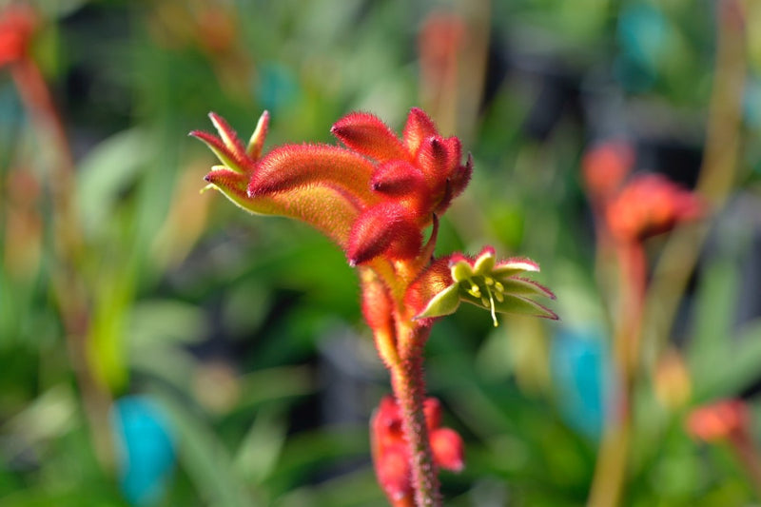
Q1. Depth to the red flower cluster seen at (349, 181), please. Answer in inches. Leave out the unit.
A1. 10.7

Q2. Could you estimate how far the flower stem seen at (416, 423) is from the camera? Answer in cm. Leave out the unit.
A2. 26.9

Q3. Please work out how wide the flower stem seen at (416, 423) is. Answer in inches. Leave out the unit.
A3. 0.2

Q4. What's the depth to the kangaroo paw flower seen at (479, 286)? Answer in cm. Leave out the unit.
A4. 25.9

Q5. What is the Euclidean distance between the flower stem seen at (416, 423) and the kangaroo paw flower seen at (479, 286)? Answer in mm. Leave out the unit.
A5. 34

